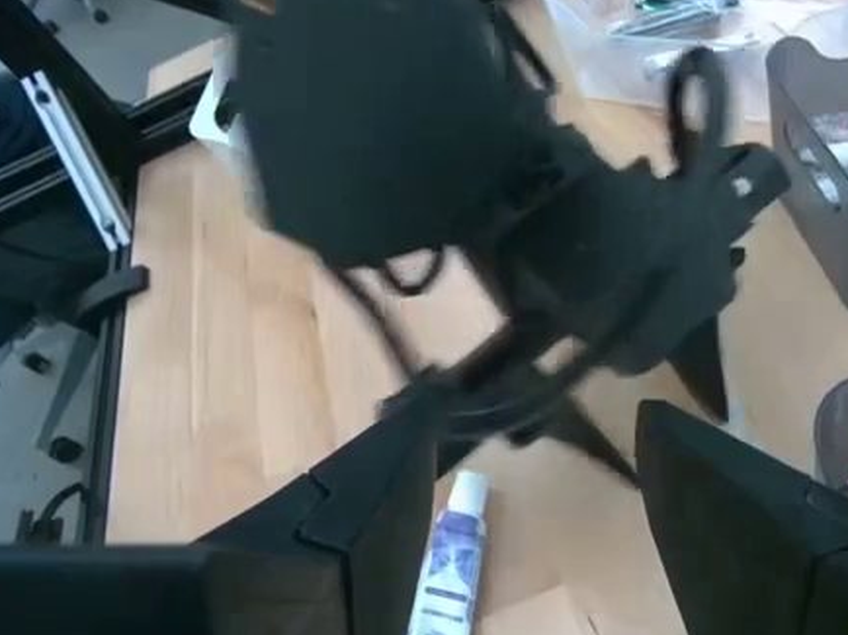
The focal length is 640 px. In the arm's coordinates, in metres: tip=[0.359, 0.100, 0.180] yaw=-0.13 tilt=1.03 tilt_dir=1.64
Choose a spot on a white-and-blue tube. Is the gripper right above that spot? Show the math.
White-and-blue tube: pixel (452, 563)
Where the gripper would land: (662, 629)
Gap right in the picture: about -0.084 m
Gap up in the picture: about 0.028 m
Picture right, in the arm's axes = (cos(yaw), sin(yaw)) = (cos(-0.13), sin(-0.13)) = (0.992, -0.130)
Picture up, in the arm's axes = (-sin(yaw), cos(yaw)) = (0.130, 0.992)
Move = gap right * picture right + gap up * picture up = -0.084 * (0.992, -0.130) + 0.028 * (0.130, 0.992) = (-0.080, 0.039) m
Goal = tip + move = (0.359, 0.100) + (-0.080, 0.039) = (0.279, 0.139) m
Length of the move = sqrt((-0.080)^2 + 0.039^2) = 0.089 m
Lined up (within 0.02 m)? 0.089 >= 0.02, so no
